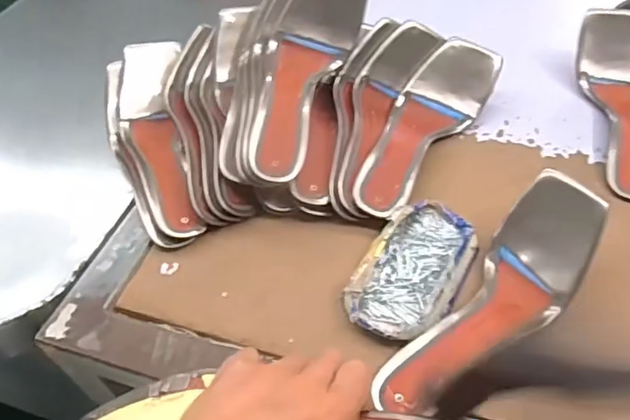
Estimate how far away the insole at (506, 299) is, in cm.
42.3
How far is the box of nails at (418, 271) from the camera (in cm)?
46.1
